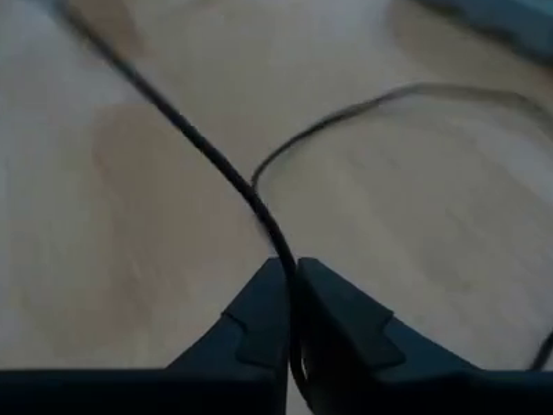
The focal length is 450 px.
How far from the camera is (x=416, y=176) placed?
159 mm

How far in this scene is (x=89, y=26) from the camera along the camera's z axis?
0.828 ft

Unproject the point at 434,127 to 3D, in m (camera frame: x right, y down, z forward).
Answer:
(0.058, -0.029, 0.169)

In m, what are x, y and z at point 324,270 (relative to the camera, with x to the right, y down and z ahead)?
(0.010, 0.014, 0.098)

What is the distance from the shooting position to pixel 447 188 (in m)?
0.155

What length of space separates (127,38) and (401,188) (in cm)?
17.1

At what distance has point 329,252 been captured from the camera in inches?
5.91

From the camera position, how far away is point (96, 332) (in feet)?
0.492

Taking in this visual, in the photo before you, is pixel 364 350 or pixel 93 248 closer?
pixel 364 350

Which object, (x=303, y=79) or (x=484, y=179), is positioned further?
(x=303, y=79)

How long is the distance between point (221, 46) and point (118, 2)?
0.299 ft

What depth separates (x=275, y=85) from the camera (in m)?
0.196

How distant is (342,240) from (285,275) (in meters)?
0.061

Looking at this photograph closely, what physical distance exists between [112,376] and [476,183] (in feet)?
0.474

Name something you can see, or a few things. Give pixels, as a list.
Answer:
- cord (220, 157)

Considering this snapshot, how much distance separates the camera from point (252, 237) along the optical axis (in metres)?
0.159

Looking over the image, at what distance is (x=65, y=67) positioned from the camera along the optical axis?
0.236 metres
